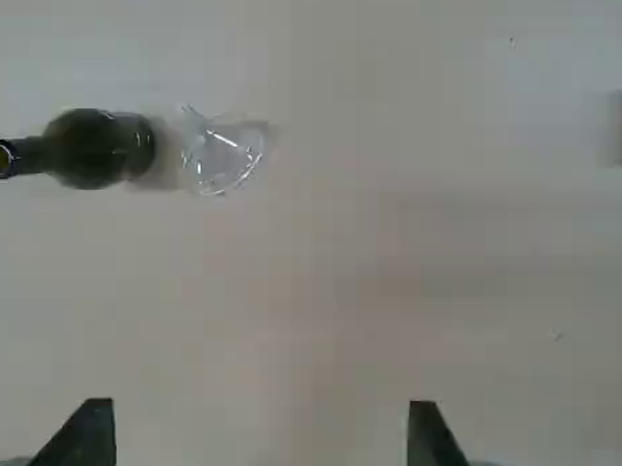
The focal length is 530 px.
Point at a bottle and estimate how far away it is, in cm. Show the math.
Pixel: (90, 148)
Edge pixels: (66, 113), (66, 184)
Span in the image = 184 − 113 = 71 px
True span ≈ 7.2 cm
Distance = focal length × true span ÷ span in the image = 530 × 7.2 ÷ 71 = 53.7 cm
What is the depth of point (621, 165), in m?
0.670
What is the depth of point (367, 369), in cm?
72.8
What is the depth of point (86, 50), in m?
0.648
